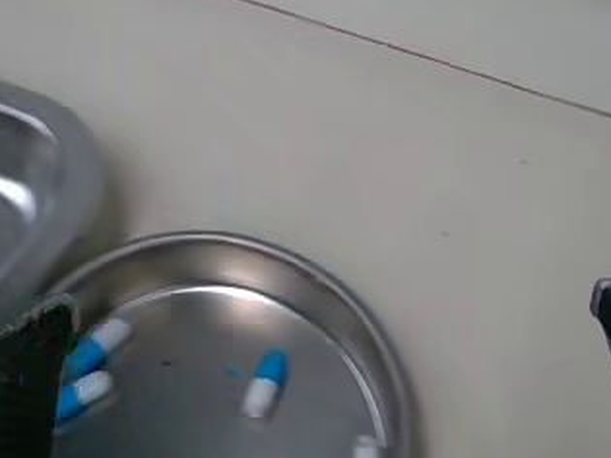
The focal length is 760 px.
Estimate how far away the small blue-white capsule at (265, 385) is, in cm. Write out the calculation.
Physical size ~ 2.0 cm
Edge pixels: (250, 416), (282, 352)
Size in the image = sqrt((282 - 250)**2 + (416 - 352)**2) = 72 px
Depth = focal length * physical size / size in the image = 760 * 2.0 / 72 = 21.1 cm
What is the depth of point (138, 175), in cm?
25.8
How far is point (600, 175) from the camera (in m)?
0.259
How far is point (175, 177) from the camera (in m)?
0.257
